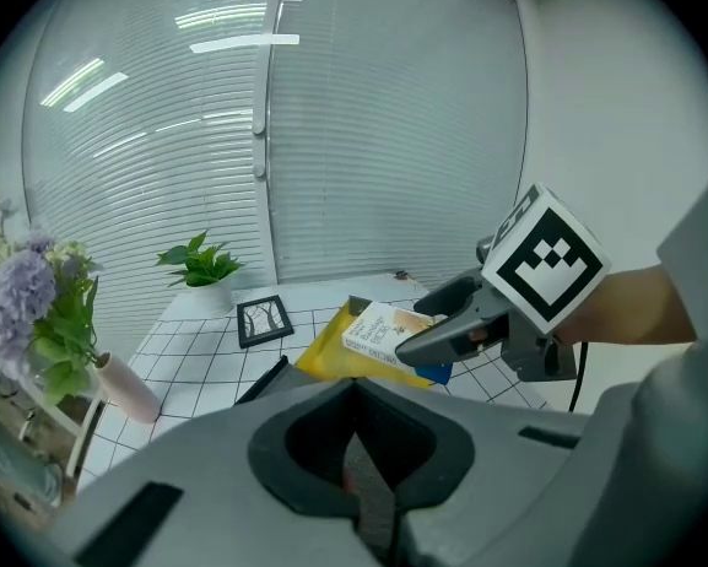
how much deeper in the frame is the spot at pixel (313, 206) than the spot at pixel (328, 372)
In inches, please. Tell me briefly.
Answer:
Looks like 8.4 in.
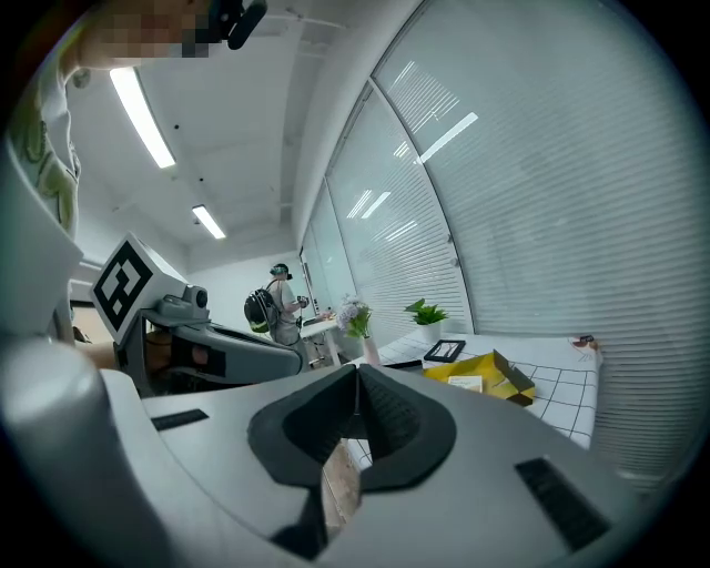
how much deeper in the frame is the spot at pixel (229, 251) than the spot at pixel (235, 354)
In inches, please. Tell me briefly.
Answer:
Looks like 144.8 in.
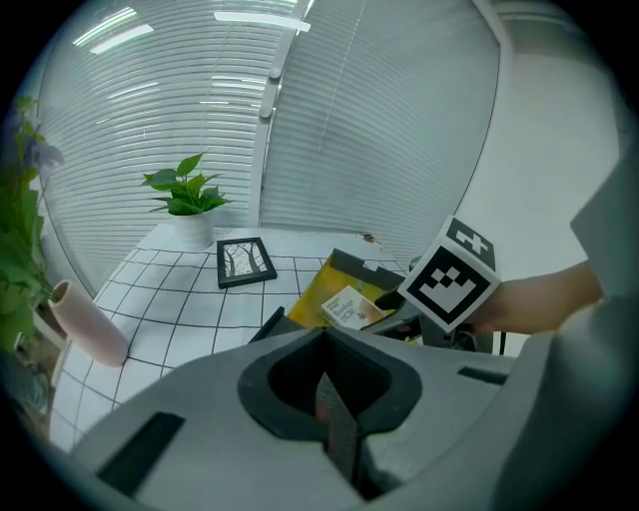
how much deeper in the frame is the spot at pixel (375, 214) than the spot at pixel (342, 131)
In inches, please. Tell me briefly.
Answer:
Looks like 8.6 in.
